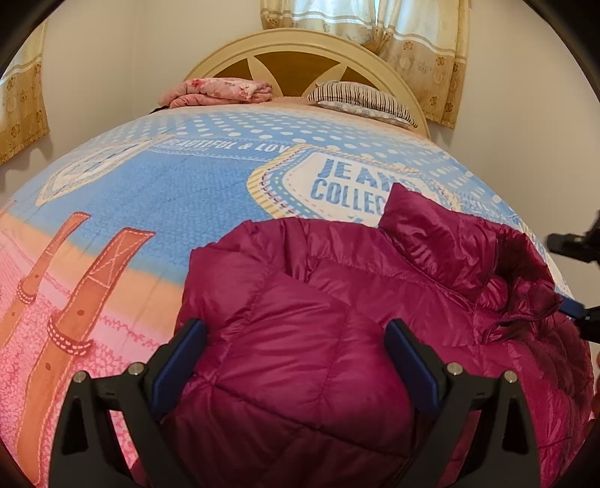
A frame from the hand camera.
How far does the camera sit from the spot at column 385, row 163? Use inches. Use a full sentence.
The spot at column 385, row 163 has a depth from the camera of 16.0 inches.
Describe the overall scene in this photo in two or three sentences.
A bedroom is seen through a wide-angle camera, with a bed covered in a colourful printed spread and a curved headboard against the wall. A shiny maroon quilted garment lies in the foreground, near dark gripper fingers. Patterned beige curtains hang near the corners of the room.
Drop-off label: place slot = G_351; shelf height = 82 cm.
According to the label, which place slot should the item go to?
The item should go to place slot G_351.
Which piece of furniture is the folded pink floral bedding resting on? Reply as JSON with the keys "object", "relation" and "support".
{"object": "folded pink floral bedding", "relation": "on", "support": "bed"}
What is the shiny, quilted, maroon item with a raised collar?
A puffer jacket
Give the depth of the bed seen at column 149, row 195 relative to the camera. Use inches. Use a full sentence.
The bed seen at column 149, row 195 lies at roughly 9.0 inches from the camera.
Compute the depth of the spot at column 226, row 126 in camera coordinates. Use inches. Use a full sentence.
Relative to the camera, the spot at column 226, row 126 sits at a depth of 19.5 inches.
